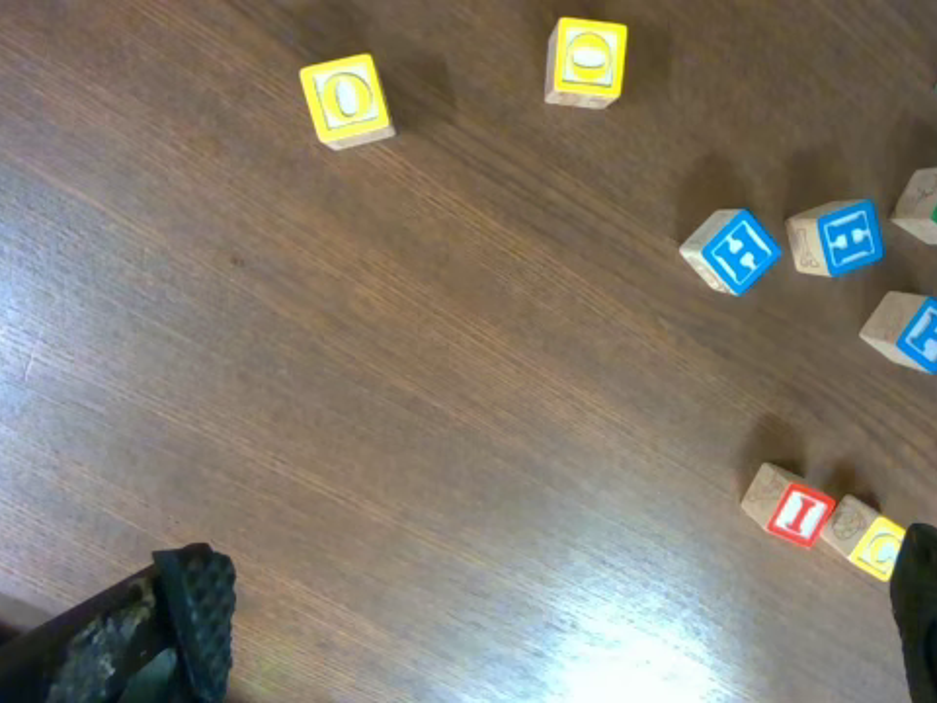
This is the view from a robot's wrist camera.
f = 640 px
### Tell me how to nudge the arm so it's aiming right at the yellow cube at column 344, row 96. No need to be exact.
Left 8 centimeters / up 5 centimeters.

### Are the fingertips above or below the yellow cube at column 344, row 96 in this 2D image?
Below.

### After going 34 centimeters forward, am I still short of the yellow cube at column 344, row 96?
No.

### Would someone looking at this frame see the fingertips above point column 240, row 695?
Yes.

